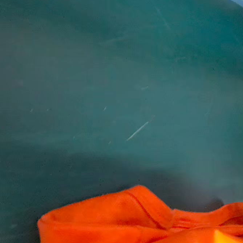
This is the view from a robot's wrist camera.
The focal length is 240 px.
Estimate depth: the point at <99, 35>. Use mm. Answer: 178 millimeters
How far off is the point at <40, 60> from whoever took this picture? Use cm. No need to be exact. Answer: 15 centimeters
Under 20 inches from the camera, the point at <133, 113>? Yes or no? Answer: yes
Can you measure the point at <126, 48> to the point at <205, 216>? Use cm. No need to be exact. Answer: 15 centimeters
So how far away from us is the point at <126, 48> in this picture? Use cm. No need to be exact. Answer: 19 centimeters
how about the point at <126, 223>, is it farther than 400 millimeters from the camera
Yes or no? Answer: no
